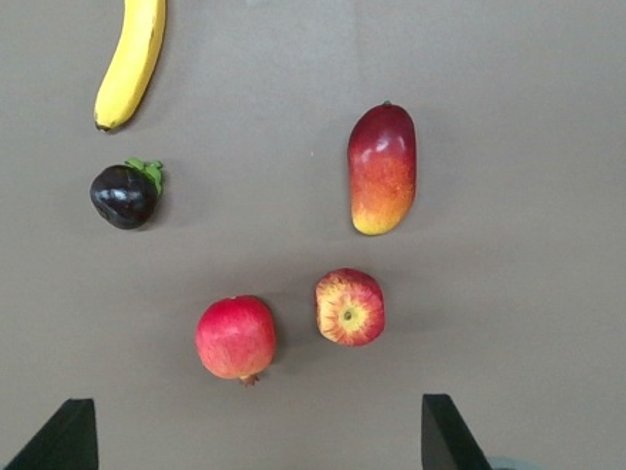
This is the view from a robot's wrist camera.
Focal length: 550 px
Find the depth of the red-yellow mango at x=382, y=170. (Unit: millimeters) 488
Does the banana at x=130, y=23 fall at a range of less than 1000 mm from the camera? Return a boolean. True
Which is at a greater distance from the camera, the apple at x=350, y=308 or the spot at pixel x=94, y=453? apple at x=350, y=308
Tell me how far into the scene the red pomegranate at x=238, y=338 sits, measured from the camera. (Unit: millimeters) 509
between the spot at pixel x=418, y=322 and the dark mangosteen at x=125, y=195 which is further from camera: spot at pixel x=418, y=322
